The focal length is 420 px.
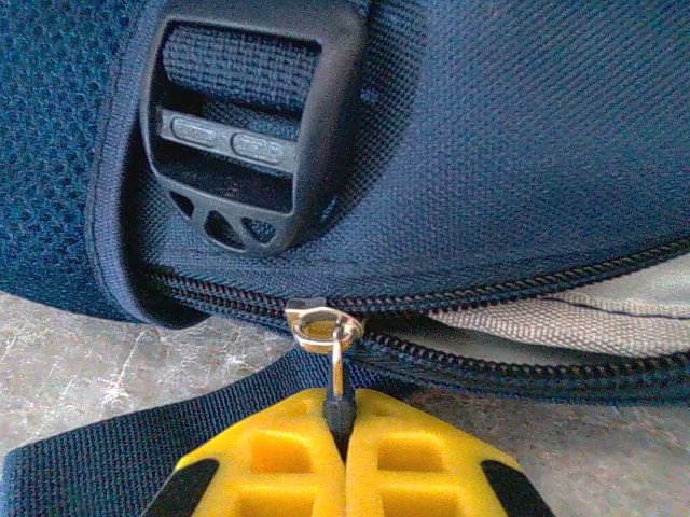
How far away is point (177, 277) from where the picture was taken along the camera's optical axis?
8.1cm

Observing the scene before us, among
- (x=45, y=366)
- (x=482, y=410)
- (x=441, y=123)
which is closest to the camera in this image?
(x=441, y=123)

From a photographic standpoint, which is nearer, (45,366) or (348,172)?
(348,172)

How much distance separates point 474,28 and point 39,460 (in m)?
0.125

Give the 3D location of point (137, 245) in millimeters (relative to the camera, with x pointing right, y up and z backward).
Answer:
(-41, 2, -81)

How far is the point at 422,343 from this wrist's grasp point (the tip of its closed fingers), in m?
0.027

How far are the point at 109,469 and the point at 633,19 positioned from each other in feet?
0.426

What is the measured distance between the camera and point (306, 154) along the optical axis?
2.39 inches

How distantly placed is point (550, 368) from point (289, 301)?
46 millimetres

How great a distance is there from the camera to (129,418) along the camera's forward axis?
0.106 metres

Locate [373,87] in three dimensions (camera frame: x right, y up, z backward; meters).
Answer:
(0.004, 0.025, -0.062)

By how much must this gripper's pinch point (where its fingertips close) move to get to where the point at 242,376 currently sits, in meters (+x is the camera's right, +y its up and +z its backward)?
(-0.030, 0.001, -0.024)

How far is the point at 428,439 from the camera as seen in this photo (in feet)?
0.234

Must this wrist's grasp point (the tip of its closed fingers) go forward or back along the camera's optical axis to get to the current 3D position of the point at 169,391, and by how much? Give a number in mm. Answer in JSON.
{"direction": "forward", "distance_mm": 27}

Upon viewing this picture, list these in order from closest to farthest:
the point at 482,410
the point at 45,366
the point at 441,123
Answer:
the point at 441,123 < the point at 482,410 < the point at 45,366

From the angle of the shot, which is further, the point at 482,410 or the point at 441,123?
the point at 482,410

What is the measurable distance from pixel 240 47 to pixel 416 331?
5.6 cm

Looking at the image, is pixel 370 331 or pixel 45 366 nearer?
pixel 370 331

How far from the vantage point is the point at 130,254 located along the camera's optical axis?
81 mm

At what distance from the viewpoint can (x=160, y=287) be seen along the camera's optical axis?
0.084m

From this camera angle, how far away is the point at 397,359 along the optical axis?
77 millimetres

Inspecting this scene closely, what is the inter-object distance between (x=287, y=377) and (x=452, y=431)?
50 millimetres

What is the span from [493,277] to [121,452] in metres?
0.094

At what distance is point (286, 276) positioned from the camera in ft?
0.244

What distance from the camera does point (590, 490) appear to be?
0.086 meters

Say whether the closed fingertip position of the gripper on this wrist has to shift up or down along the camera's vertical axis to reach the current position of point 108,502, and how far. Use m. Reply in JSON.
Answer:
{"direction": "down", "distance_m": 0.020}

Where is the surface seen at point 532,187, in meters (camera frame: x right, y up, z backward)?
(0.027, 0.010, -0.061)
